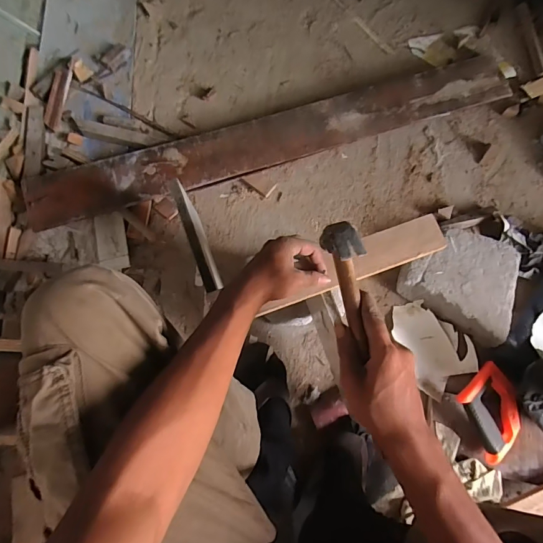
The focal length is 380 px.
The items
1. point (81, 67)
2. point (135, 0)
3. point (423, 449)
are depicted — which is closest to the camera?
point (423, 449)

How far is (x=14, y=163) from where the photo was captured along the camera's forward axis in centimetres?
79.7

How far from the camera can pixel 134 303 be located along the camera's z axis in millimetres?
370

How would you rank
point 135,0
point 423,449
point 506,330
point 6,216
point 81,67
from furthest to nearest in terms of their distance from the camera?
point 135,0, point 81,67, point 6,216, point 506,330, point 423,449

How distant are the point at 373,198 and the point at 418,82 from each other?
0.961 ft

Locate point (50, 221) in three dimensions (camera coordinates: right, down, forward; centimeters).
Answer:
(-41.8, -9.4, 72.2)

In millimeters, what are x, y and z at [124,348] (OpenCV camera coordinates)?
(-138, 72, 360)

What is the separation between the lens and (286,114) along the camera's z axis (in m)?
0.83

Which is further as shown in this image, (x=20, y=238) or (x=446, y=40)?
(x=446, y=40)

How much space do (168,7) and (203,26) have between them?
0.11 meters

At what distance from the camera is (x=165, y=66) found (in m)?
0.91

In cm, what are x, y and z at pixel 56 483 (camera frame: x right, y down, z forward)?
(-18.0, 17.7, 31.9)

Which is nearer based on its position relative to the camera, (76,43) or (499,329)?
(499,329)

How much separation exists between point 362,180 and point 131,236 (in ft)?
1.65

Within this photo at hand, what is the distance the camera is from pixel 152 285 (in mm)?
750

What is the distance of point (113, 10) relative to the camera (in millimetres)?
956

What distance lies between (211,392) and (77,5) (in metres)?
1.08

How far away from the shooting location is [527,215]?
81.6cm

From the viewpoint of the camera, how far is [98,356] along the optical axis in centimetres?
34.5

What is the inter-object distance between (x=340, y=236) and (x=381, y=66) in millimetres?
724

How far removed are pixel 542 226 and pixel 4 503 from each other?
1.18m

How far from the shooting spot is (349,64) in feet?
3.02

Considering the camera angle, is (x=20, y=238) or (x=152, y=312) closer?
(x=152, y=312)
